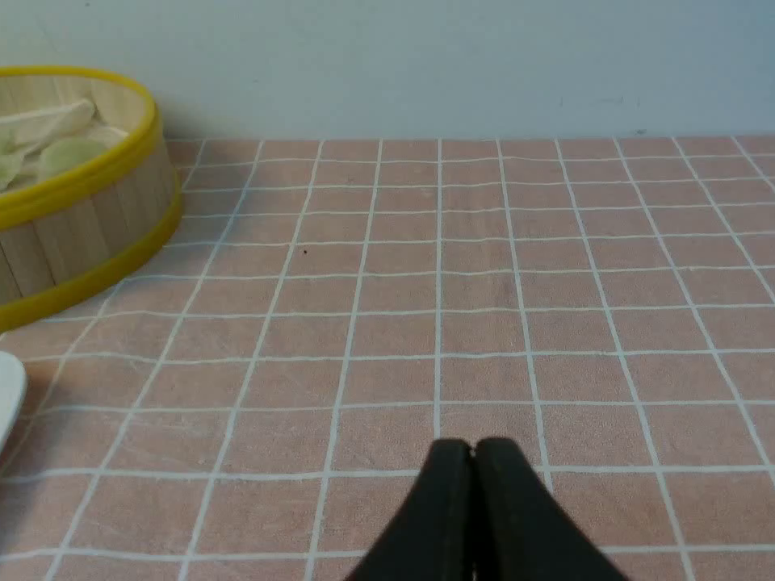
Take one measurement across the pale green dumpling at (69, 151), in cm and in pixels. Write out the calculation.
Real size ≈ 4.3 cm
Edges: (38, 166), (94, 140)
Apparent size = √((94 - 38)² + (166 - 140)²) = 62 px
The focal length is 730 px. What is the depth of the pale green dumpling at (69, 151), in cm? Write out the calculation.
Distance = focal length · real size / apparent size = 730 · 4.3 / 62 = 50.6 cm
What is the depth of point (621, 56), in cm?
57.7
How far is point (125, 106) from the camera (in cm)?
54.1
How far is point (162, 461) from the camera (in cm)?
32.4
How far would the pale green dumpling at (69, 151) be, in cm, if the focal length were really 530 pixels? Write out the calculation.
Distance = focal length · real size / apparent size = 530 · 4.3 / 62 = 36.8 cm
